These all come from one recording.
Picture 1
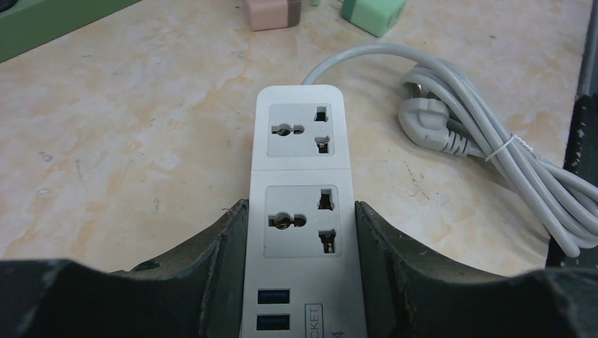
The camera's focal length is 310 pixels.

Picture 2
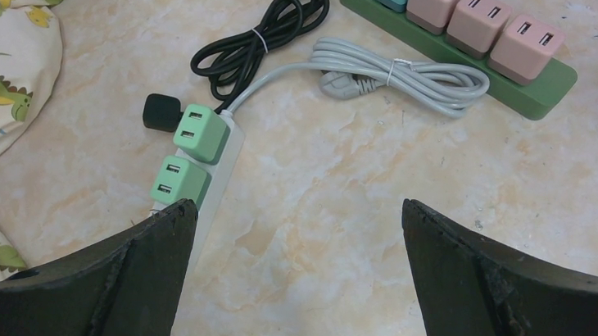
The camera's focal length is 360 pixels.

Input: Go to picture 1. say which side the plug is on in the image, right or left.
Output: right
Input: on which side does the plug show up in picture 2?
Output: right
